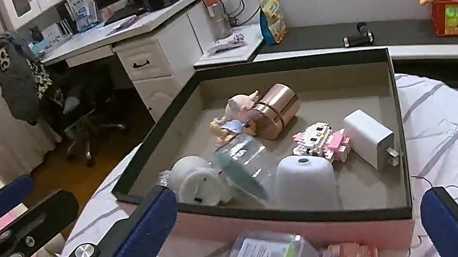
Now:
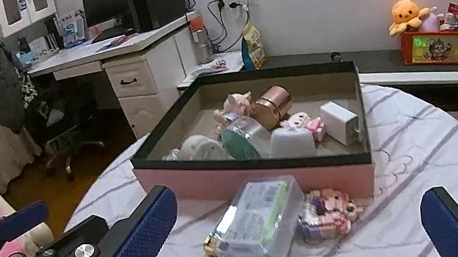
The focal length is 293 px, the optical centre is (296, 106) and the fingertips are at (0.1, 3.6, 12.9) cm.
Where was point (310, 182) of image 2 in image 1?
[327, 237]
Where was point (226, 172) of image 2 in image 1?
[220, 218]
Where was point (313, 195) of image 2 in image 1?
[331, 253]
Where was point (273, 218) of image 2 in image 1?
out of view
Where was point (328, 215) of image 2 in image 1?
out of view
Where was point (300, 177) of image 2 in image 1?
[314, 233]
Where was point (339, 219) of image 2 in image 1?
out of view
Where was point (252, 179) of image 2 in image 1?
[251, 233]
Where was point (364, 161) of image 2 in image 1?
[400, 216]
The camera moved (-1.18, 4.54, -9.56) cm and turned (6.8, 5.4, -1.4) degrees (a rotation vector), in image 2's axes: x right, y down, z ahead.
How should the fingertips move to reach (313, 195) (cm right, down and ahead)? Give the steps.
Same point in image 1: (331, 253)
Lens distortion: too large to triangulate
Depth ≈ 28.4 cm
Right of the camera ≈ 1.6 cm
Down from the camera ≈ 8.9 cm
Offset = (right, down, depth) - fingertips = (1.6, 8.9, 28.4) - (0.1, 3.6, 12.9) = (1.5, 5.3, 15.5) cm
Is that point where the fingertips would close? no
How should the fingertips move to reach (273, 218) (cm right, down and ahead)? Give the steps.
Same point in image 1: out of view, so can't triangulate
Depth ≈ 22.9 cm
Right of the camera ≈ -1.9 cm
Down from the camera ≈ 9.3 cm
Offset = (right, down, depth) - fingertips = (-1.9, 9.3, 22.9) - (0.1, 3.6, 12.9) = (-2.0, 5.7, 10.0) cm
Is that point where the fingertips would close? no
